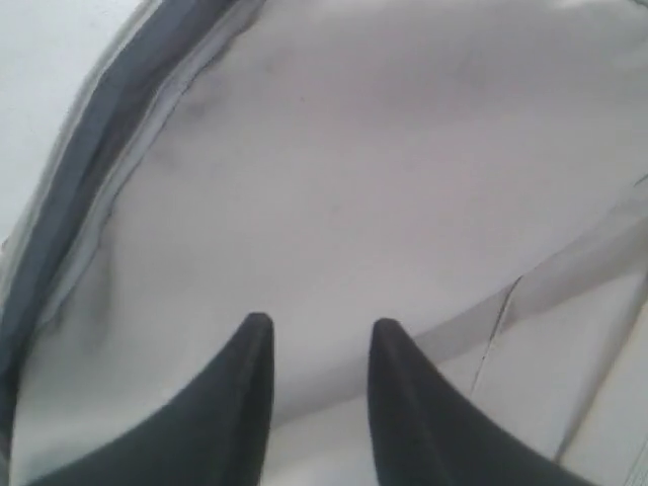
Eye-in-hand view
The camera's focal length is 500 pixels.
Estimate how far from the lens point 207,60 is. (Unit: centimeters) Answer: Depth: 25.3 cm.
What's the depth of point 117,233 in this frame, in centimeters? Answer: About 26.3 cm.
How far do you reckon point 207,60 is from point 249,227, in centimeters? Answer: Looks like 9.6 cm.
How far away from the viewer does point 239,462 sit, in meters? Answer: Roughly 0.076 m from the viewpoint.
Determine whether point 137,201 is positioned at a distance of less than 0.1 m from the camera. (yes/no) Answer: no
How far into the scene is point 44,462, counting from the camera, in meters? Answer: The camera is 0.221 m from point 44,462.
